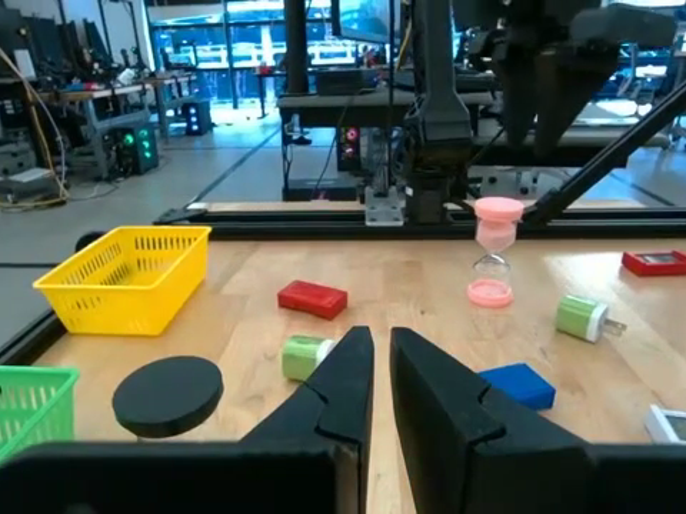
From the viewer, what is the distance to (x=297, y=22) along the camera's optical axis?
3.246ft

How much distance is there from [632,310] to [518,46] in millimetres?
266

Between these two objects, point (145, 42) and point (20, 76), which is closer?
point (20, 76)

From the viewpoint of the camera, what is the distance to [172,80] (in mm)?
4322

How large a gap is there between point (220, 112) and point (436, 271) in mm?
4542

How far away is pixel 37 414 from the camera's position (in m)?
0.245

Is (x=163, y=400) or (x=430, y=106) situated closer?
(x=163, y=400)

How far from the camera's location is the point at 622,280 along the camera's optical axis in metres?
0.495

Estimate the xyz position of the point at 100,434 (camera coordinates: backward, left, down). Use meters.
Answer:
(-0.306, 0.163, 0.120)

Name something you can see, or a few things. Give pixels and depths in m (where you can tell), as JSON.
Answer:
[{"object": "yellow mesh tray", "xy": [127, 280]}, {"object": "red flat block", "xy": [313, 299], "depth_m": 0.440}, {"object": "black round disc", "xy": [166, 394], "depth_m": 0.192}]

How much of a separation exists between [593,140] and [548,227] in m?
0.398

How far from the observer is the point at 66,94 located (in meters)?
3.416

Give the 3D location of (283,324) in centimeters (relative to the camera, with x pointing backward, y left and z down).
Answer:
(-42.8, 5.5, 6.3)

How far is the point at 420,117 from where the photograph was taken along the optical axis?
557 millimetres

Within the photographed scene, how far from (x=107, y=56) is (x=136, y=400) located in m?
4.780

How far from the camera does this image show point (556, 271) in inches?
20.33

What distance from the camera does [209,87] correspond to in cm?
452.6

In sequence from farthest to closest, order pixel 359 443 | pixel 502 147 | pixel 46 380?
pixel 502 147 > pixel 46 380 > pixel 359 443
